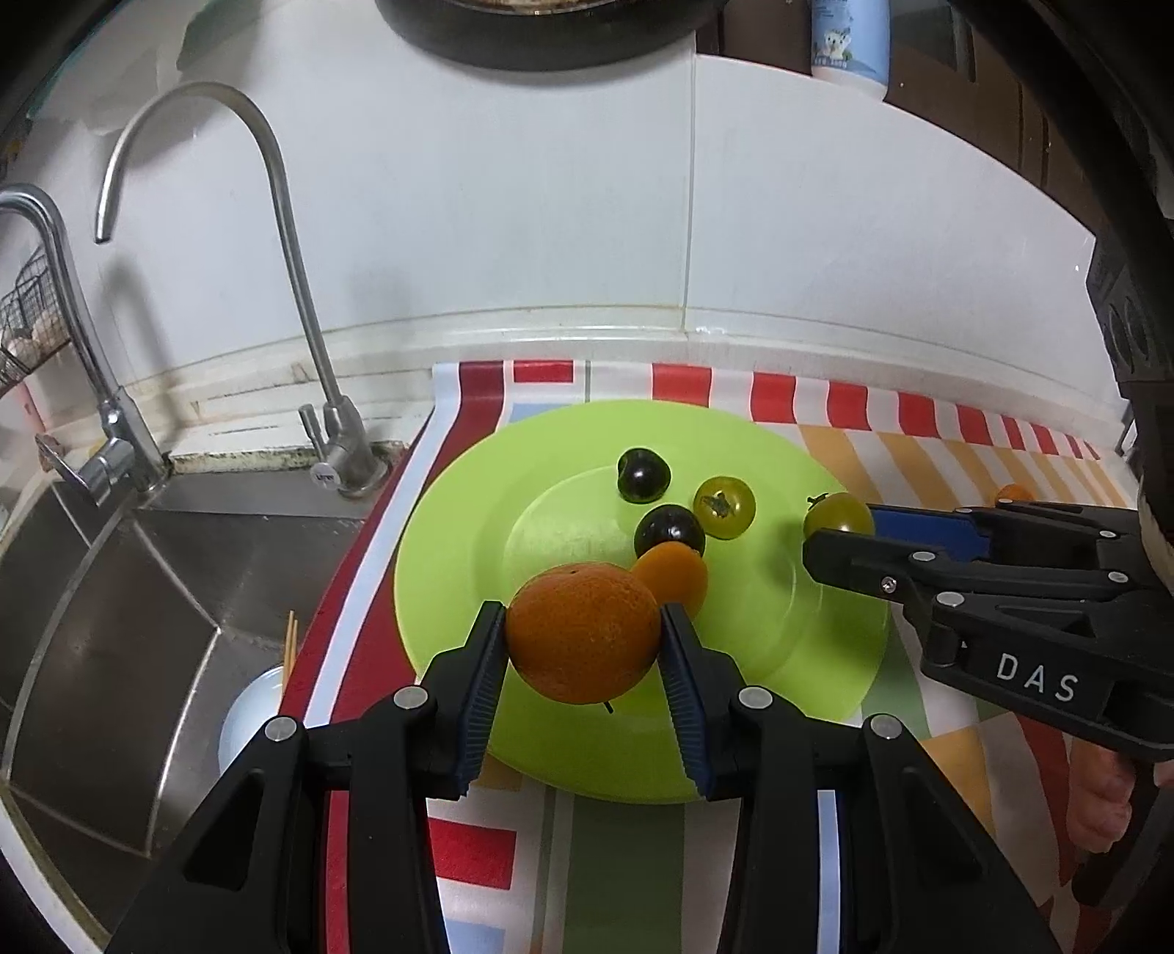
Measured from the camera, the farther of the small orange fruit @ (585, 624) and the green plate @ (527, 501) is the green plate.
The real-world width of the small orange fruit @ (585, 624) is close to 0.037 m.
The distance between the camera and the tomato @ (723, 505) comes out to 0.194 m.
